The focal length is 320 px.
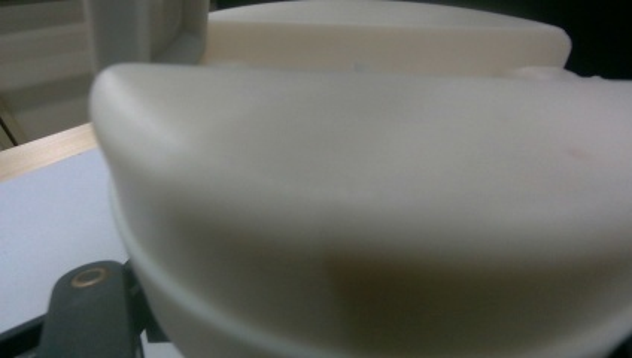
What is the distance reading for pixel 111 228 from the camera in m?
0.18

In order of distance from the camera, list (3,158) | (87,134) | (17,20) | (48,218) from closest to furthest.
(48,218) < (3,158) < (87,134) < (17,20)

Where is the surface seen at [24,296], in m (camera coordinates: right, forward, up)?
(-0.131, 0.144, -0.052)

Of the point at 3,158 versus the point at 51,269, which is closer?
the point at 51,269

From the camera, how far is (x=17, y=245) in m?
0.17

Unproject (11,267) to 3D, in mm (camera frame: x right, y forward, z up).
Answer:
(-148, 156, -43)

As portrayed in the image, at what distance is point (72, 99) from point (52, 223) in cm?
129.4

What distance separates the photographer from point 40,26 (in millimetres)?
1039

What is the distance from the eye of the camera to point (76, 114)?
121.7 centimetres

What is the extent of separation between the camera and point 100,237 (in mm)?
173

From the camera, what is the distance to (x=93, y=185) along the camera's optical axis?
0.21 meters

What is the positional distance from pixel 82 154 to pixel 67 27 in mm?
1189

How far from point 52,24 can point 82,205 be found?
1.24 metres

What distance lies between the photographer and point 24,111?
109.1 centimetres

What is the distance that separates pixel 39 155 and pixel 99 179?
119 millimetres

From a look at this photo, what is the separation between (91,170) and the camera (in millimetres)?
224

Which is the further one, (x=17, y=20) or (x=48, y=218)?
(x=17, y=20)
